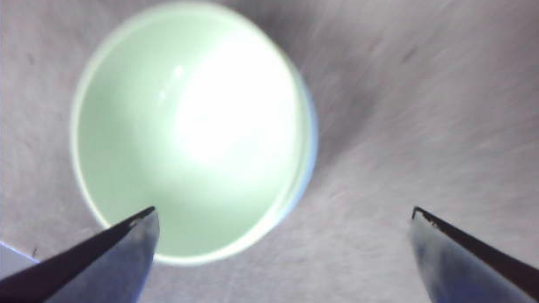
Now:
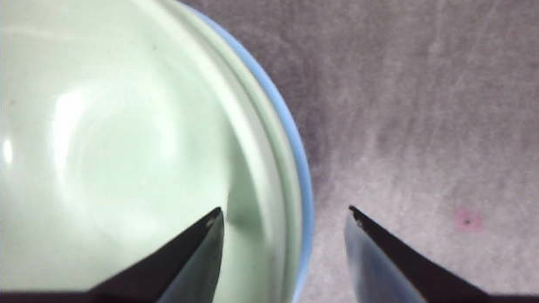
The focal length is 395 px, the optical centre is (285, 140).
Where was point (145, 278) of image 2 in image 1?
on the gripper
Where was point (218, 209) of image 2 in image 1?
on the gripper
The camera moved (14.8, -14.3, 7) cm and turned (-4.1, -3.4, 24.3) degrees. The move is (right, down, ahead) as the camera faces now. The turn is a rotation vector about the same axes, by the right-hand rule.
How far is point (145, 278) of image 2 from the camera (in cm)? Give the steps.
In image 1: it moves with the camera, so can't triangulate
Estimated depth: about 8.4 cm
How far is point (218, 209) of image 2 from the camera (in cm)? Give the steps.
In image 1: it moves with the camera, so can't triangulate
Estimated depth: about 12.7 cm
